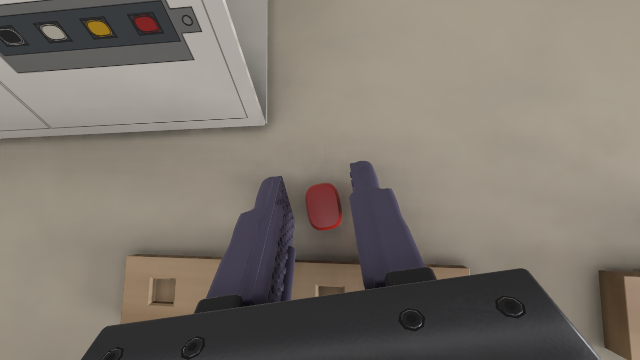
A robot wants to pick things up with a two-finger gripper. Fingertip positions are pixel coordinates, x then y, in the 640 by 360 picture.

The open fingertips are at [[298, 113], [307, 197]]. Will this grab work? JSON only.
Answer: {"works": false, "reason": "finger_hits_object"}

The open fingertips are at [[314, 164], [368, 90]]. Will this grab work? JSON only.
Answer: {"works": false, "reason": "misses"}

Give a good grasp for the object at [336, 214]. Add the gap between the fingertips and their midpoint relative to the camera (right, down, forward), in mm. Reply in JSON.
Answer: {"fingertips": [[292, 209], [360, 205]], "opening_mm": 40, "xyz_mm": [4, 16, 177]}

